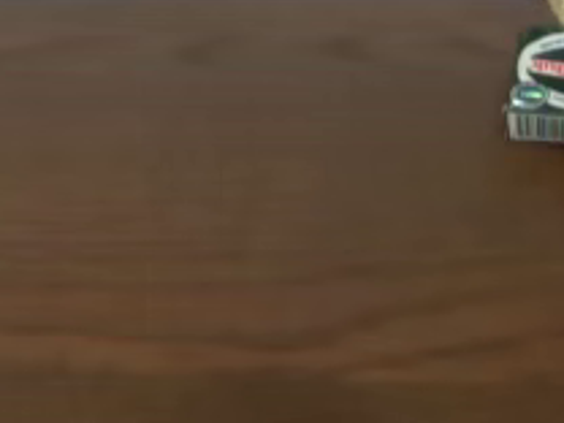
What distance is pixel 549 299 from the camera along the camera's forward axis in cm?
37.7

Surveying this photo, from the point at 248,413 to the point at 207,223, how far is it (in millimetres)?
108

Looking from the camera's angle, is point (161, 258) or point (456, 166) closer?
point (161, 258)

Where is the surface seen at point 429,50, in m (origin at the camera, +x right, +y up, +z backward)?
(0.088, 0.099, -0.554)

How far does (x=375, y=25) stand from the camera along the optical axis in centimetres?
57.9

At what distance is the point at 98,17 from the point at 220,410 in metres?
0.334

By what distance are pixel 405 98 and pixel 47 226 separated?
0.217m

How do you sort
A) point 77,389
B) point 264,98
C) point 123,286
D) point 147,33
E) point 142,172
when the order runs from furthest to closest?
point 147,33, point 264,98, point 142,172, point 123,286, point 77,389

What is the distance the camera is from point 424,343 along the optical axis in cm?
35.2

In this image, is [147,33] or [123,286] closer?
[123,286]

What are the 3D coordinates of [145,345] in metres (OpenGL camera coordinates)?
(-0.052, -0.051, -0.336)

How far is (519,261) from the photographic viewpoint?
1.295 feet

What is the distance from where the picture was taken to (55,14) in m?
0.566

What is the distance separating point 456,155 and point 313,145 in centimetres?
7.0

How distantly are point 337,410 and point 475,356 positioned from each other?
0.199 ft

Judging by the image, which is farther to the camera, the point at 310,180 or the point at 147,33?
the point at 147,33

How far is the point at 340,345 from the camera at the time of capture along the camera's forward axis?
0.346m

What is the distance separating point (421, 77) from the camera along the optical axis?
52.3 cm

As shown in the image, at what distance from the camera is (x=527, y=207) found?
42.8cm

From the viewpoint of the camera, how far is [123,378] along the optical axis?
0.322 meters

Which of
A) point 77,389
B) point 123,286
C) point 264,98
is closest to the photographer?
point 77,389

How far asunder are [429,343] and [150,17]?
31.3 cm

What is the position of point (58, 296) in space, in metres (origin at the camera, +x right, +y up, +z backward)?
(-0.091, -0.035, -0.353)
